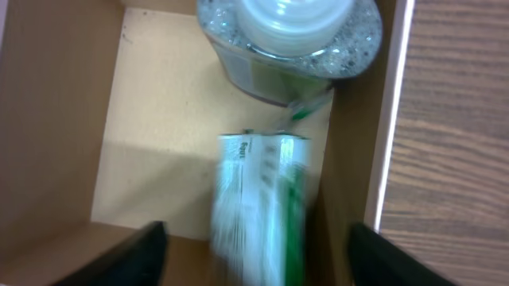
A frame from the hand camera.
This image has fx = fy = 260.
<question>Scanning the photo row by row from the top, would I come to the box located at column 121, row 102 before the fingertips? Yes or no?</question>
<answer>Yes</answer>
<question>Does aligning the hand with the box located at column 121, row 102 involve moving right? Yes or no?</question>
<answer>No</answer>
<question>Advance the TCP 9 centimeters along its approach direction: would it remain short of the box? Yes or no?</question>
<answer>Yes</answer>
